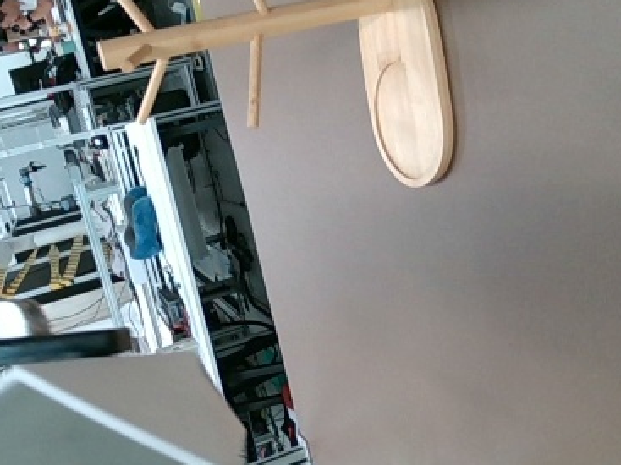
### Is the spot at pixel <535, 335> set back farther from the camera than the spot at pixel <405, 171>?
no

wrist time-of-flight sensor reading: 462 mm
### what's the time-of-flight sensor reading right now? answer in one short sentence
the time-of-flight sensor reads 462 mm.

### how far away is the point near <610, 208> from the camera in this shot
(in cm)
roughly 49.5 cm

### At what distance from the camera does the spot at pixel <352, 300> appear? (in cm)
roughly 99.4 cm

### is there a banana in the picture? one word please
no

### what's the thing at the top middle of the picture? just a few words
a wooden stand with pegs

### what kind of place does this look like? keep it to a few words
a lab or workshop

